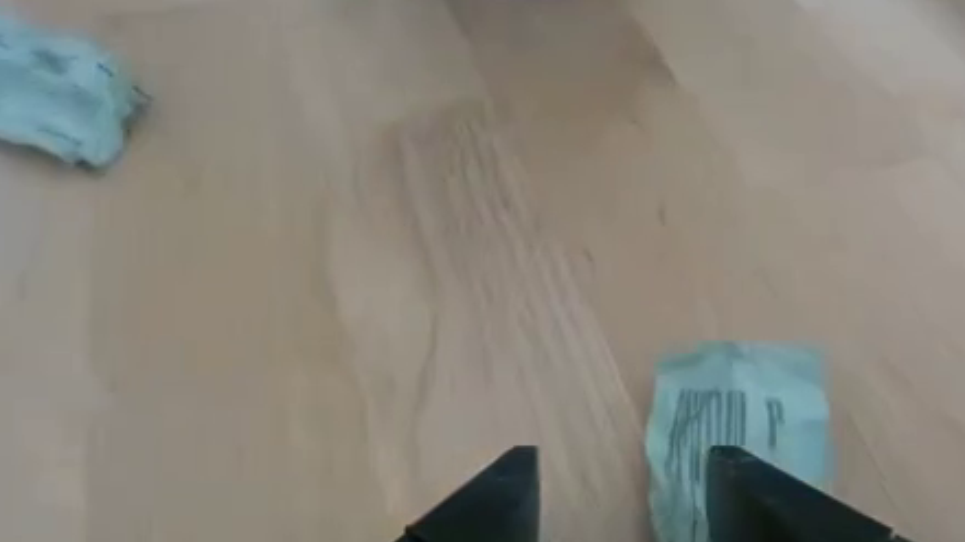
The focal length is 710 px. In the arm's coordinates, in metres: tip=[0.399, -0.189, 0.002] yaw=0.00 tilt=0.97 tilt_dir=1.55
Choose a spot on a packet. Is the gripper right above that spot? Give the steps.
Packet: at (702, 418)
Going straight down, the gripper lands at: (613, 507)
Error right in the image ≈ 0.016 m
Error up in the image ≈ 0.015 m
Image right, in the arm's axes = (cos(yaw), sin(yaw)) = (cos(0.00), sin(0.00)) = (1.000, 0.000)
Image up, in the arm's axes = (-sin(yaw), cos(yaw)) = (0.000, 1.000)
Move = error right × image right + error up × image up = 0.016 × (1.000, 0.000) + 0.015 × (0.000, 1.000) = (0.016, 0.015) m
New position = tip + move = (0.399, -0.189) + (0.016, 0.015) = (0.415, -0.174) m
Distance to move = √(0.016² + 0.015²) = 0.022 m
Lined up (within 0.02 m)? 0.022 ≥ 0.02, so no
